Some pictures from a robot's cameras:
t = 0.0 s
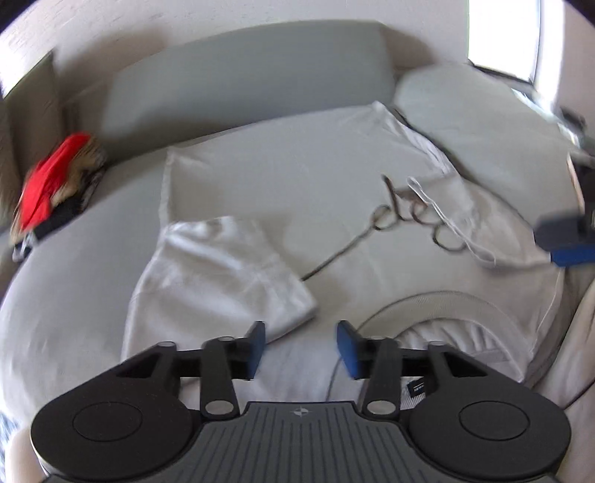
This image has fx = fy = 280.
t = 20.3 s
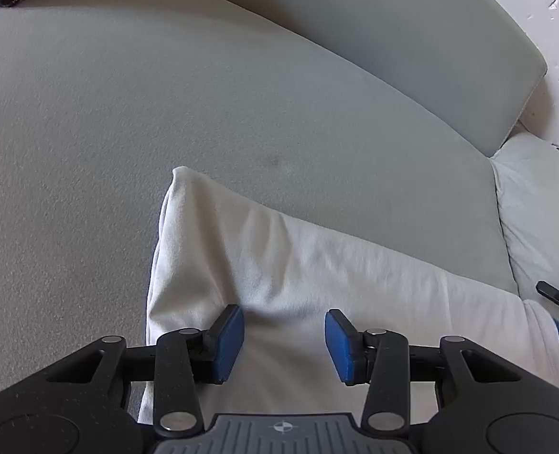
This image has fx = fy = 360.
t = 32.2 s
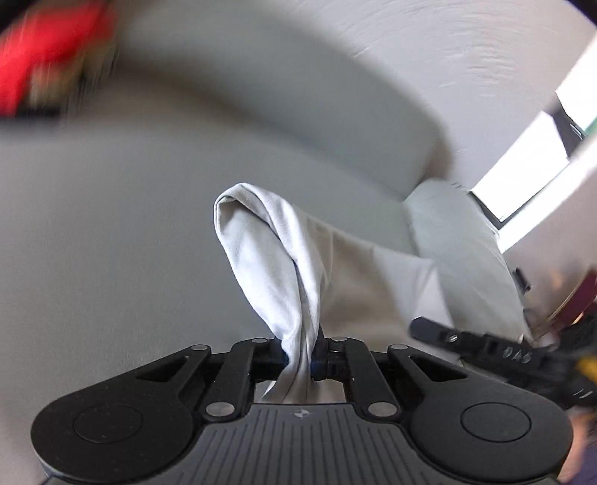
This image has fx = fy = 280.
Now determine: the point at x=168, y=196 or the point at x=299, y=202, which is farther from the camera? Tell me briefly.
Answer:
Looks like the point at x=299, y=202.
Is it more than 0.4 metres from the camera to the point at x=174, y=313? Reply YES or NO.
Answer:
NO
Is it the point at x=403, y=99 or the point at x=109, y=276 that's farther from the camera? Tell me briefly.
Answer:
The point at x=403, y=99, by depth.
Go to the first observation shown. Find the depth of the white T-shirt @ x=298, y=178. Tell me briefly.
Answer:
0.430 metres from the camera.
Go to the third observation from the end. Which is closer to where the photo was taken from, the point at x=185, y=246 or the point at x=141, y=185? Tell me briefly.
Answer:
the point at x=185, y=246
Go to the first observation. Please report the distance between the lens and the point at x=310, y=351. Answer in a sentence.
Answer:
It's 0.211 metres away.
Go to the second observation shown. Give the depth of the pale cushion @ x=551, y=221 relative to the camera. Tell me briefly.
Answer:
About 0.441 metres from the camera.
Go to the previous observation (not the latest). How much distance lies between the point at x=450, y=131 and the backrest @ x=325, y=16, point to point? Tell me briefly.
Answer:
Somewhere around 0.267 metres.
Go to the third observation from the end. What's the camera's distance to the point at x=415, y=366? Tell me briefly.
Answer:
Estimated at 0.086 metres.
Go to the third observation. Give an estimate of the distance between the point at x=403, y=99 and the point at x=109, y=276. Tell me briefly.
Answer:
0.700 metres or so.
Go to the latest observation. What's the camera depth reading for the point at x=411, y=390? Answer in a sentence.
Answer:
That's 0.070 metres.
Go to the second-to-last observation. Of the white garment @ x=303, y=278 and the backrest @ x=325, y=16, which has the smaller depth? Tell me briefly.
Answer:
Closer: the white garment
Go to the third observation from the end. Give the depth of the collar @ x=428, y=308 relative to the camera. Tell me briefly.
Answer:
Somewhere near 0.242 metres.
